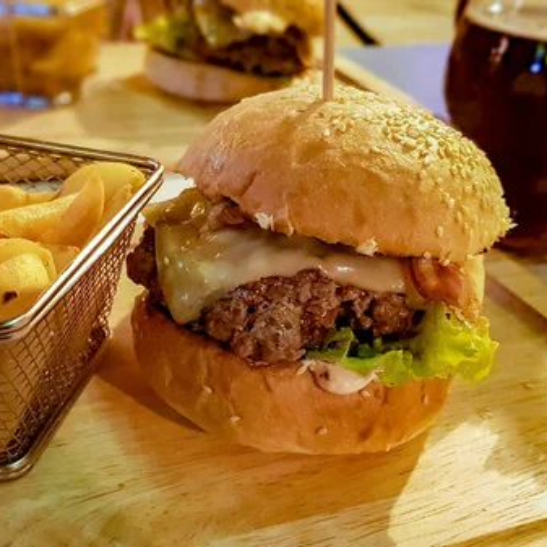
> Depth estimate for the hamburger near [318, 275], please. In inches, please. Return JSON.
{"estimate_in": 14.5}
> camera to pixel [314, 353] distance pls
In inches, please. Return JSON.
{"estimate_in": 14.5}
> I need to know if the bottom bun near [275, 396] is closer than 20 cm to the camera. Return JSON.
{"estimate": false}
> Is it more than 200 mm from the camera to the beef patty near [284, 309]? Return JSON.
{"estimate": true}
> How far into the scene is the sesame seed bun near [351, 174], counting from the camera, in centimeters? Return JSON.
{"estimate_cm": 35.3}
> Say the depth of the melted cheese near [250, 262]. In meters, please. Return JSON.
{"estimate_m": 0.371}
